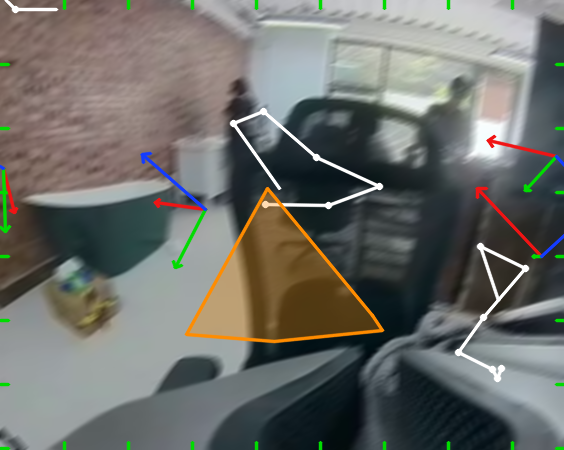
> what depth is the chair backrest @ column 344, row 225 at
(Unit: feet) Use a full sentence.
The camera sees the chair backrest @ column 344, row 225 at a depth of 1.8 ft.
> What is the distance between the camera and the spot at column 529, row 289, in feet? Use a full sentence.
Along the camera's viewing axis, the spot at column 529, row 289 is 3.4 ft out.
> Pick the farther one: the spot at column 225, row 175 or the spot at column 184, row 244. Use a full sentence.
Given the spot at column 225, row 175 and the spot at column 184, row 244, the farther one from the lens is the spot at column 225, row 175.
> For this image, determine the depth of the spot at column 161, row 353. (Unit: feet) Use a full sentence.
The depth of the spot at column 161, row 353 is 4.7 ft.
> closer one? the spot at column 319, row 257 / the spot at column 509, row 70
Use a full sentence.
Of the spot at column 319, row 257 and the spot at column 509, row 70, nearest the camera position is the spot at column 319, row 257.
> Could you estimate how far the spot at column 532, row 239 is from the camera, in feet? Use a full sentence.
Seen from the camera, the spot at column 532, row 239 lies at a depth of 3.2 ft.
